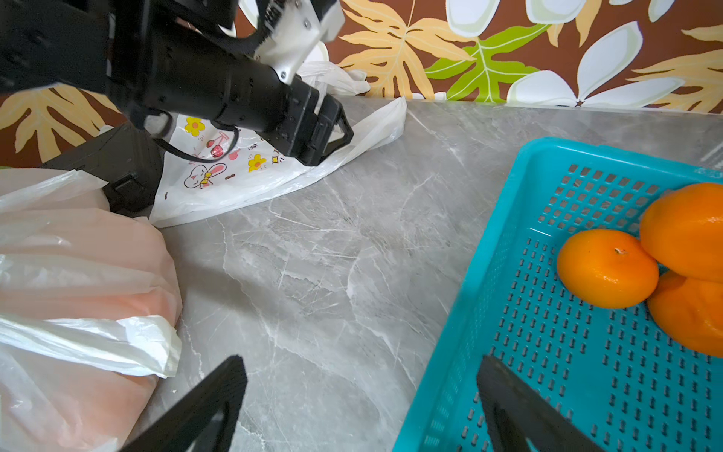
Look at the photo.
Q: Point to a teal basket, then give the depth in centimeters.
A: [520, 352], 25.8 centimetres
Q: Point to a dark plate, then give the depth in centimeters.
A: dark plate not visible
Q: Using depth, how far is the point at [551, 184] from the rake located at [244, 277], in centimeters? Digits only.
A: not in frame
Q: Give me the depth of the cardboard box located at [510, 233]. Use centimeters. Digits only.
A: no cardboard box in view
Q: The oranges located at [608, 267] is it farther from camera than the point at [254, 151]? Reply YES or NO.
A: NO
